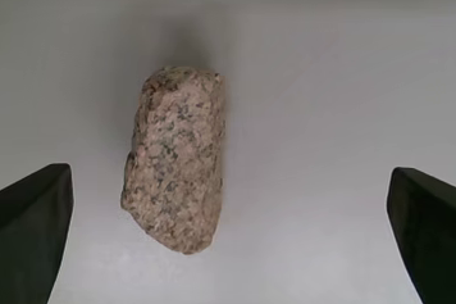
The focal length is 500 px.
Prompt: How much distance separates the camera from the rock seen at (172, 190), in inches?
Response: 6.0 in

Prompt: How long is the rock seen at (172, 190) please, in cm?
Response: 5.7 cm

